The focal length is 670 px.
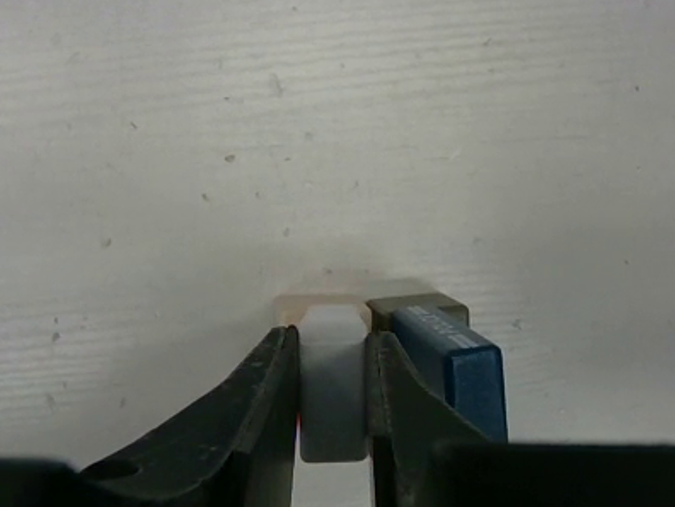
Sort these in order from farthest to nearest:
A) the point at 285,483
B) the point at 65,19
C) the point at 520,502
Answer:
the point at 65,19 → the point at 285,483 → the point at 520,502

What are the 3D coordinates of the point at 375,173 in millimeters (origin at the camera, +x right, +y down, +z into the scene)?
(14, -29, 239)

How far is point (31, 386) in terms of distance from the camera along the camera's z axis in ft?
0.747

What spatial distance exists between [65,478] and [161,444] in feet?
0.146

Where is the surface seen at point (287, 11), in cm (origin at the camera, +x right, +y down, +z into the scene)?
(-1.7, -8.3, 22.9)

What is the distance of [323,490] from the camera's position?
9.69 inches

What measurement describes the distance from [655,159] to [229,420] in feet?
0.726

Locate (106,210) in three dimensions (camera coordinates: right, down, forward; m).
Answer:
(-0.077, -0.014, 0.226)

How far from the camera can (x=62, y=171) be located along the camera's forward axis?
0.731 ft

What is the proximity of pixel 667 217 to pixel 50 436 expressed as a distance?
0.243m

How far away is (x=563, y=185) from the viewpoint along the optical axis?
0.249m

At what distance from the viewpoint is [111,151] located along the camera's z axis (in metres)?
0.225

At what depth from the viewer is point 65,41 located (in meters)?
0.220

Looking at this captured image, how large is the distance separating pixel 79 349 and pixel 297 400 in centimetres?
11.3

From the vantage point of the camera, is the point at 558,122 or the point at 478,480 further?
the point at 558,122

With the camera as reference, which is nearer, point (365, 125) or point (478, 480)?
point (478, 480)

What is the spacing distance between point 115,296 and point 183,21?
95 mm

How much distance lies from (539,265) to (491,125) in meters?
0.056

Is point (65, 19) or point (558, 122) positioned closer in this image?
point (65, 19)

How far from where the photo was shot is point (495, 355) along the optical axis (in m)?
0.158

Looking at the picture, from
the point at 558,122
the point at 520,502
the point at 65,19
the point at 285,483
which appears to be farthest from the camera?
the point at 558,122

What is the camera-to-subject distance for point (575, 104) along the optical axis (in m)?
0.247

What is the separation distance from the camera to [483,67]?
24.1cm
